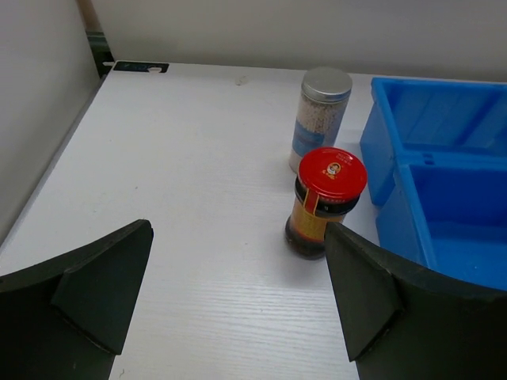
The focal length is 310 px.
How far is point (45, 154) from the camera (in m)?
0.519
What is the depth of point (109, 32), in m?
0.626
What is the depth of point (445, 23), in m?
0.561
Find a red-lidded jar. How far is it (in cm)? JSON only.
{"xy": [329, 185], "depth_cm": 28.9}
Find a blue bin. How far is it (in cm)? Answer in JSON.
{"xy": [433, 142], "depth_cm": 50.4}
